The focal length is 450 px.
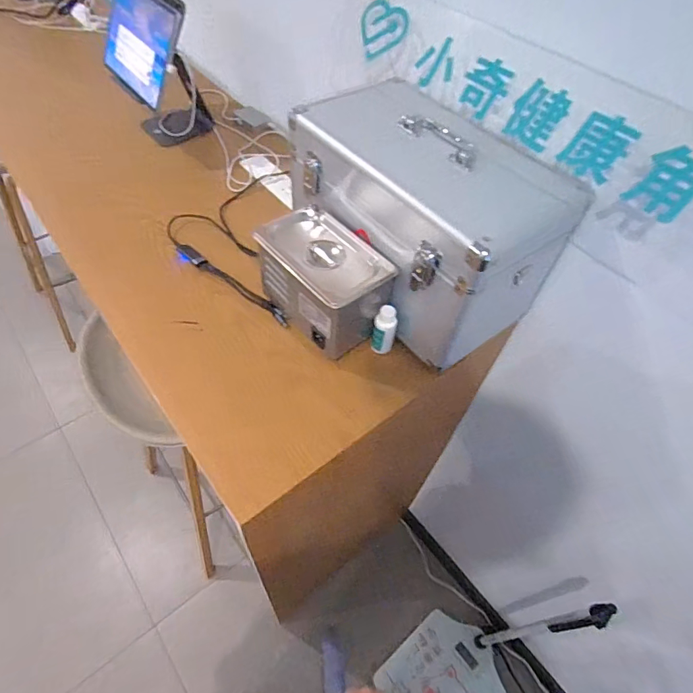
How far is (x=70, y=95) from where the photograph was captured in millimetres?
1037

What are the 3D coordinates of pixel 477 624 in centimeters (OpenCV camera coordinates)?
(40.1, 84.8, 136.3)

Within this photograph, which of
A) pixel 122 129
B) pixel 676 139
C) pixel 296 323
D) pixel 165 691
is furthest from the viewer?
pixel 165 691

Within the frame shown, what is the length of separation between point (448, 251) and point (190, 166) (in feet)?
2.07

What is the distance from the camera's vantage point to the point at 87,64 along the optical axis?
45.26 inches

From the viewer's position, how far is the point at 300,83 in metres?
0.89

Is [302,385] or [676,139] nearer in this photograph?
[676,139]

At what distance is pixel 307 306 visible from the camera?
576 millimetres

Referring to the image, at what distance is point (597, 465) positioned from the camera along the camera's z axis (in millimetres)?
772

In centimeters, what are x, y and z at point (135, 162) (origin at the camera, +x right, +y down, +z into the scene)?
(-41.6, -36.3, 88.1)

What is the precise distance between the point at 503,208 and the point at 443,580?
4.105ft

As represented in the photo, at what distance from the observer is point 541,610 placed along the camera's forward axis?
1.15 metres

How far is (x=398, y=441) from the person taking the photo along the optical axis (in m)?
1.43

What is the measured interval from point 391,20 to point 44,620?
5.847ft

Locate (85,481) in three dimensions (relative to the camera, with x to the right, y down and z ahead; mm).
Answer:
(-903, 469, 1549)

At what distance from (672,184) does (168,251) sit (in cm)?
67.5

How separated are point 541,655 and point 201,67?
5.856 ft

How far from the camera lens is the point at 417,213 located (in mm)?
497

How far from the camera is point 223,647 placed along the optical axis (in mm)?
1288

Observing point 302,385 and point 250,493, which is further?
point 302,385

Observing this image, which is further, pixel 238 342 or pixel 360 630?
pixel 360 630

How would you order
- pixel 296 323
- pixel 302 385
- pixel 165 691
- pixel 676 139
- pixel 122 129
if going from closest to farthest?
pixel 676 139, pixel 302 385, pixel 296 323, pixel 122 129, pixel 165 691

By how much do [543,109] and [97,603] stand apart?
66.44 inches
